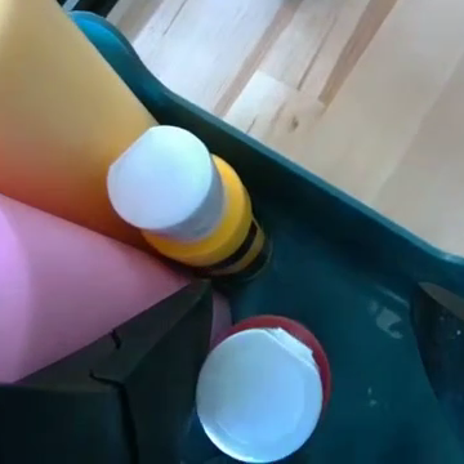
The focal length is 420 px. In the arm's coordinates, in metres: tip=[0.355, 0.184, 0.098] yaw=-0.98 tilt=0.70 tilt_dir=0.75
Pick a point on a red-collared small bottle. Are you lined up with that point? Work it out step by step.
Red-collared small bottle: pixel (262, 389)
Spot straight below the gripper: (322, 338)
Gap right in the image ≈ -0.010 m
Gap up in the image ≈ -0.021 m
Image right, in the arm's axes = (cos(yaw), sin(yaw)) = (cos(-0.98), sin(-0.98)) = (0.557, -0.830)
Image up, in the arm's axes = (-sin(yaw), cos(yaw)) = (0.830, 0.557)
Move = gap right · image right + gap up · image up = -0.010 · (0.557, -0.830) + (-0.021) · (0.830, 0.557) = (-0.023, -0.003) m
Goal = tip + move = (0.355, 0.184) + (-0.023, -0.003) = (0.332, 0.181) m
Distance to move = √((-0.023)² + (-0.003)²) = 0.023 m
Lined up (within 0.02 m)? 0.023 ≥ 0.02, so no
